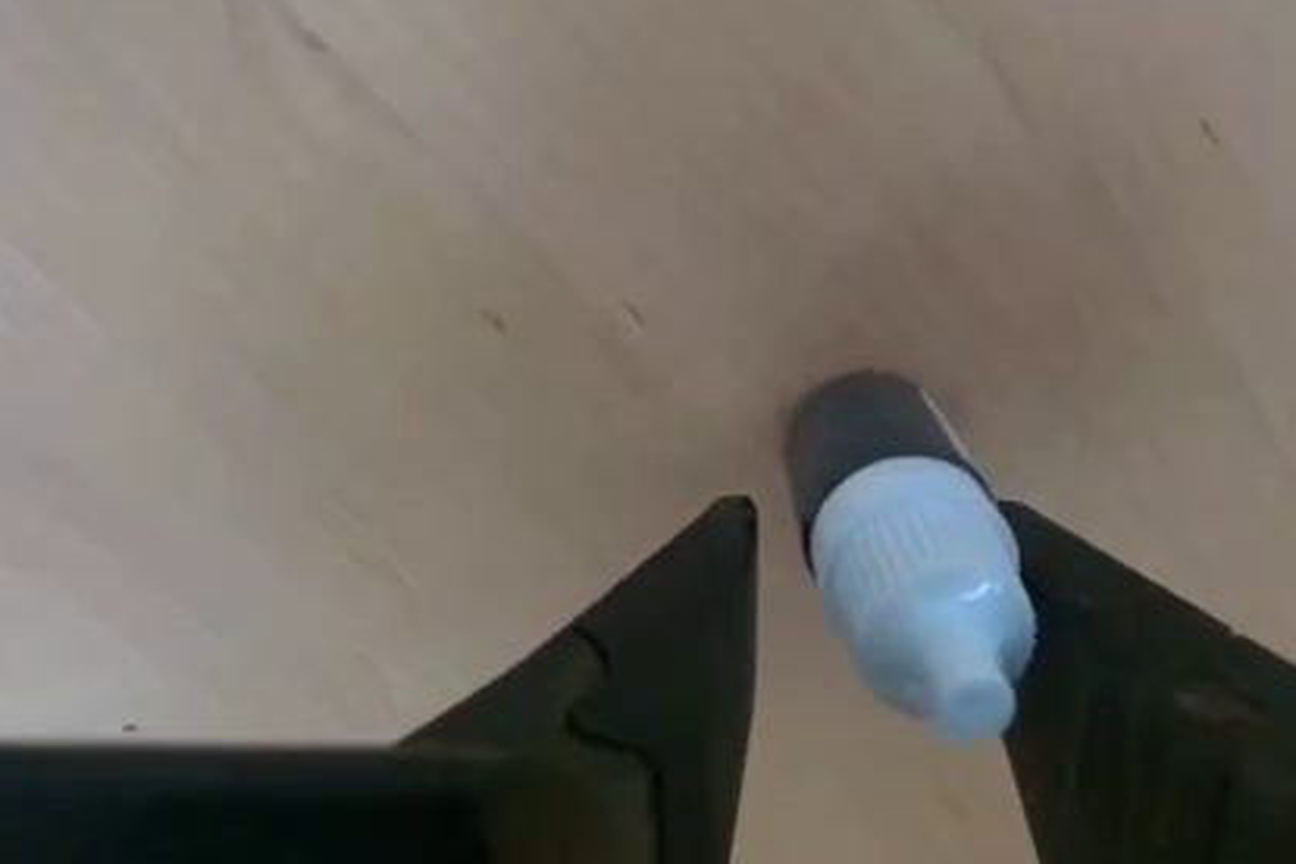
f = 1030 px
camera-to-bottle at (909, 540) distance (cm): 8
